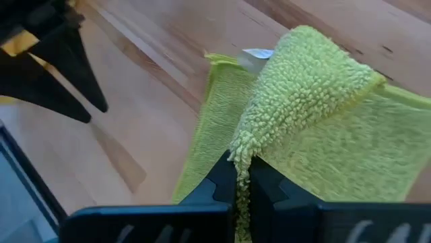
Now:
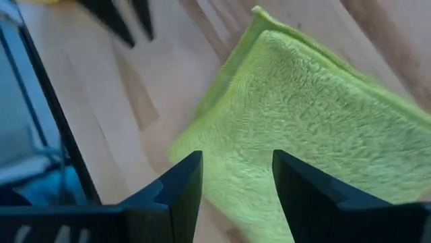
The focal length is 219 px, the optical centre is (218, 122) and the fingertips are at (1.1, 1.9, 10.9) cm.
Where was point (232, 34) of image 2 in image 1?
[189, 76]
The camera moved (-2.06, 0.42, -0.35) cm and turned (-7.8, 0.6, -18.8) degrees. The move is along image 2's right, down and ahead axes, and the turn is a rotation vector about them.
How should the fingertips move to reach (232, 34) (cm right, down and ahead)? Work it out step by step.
Same point in image 1: (189, 76)
Lens distortion: small
Without the rotation = (189, 76) rotated by (7.8, -0.6, 18.8) degrees = (208, 36)
Parallax in x = 208 − 232 = -24 px
Pixels from centre = 208 − 218 = -10 px
Depth = (focal length × move right − pixels from centre × move ahead) ÷ parallax = (219 × (-2.06) − (-10) × (-0.35)) ÷ (-24) = (-451.14 − 3.5) ÷ (-24) = -454.64 ÷ (-24) = 18.9 cm
Right of the camera = (x − centre x) × depth ÷ focal length = (232 − 218) × 18.9 ÷ 219 = 1.2 cm
Down from the camera = (y − centre y) × depth ÷ focal length = (34 − 122) × 18.9 ÷ 219 = -7.6 cm
From the fingertips = (right, down, depth) − fingertips = (1.2, -7.6, 18.9) − (1.1, 1.9, 10.9) = (0.1, -9.5, 8.0) cm
Would the fingertips close on that exact spot? no
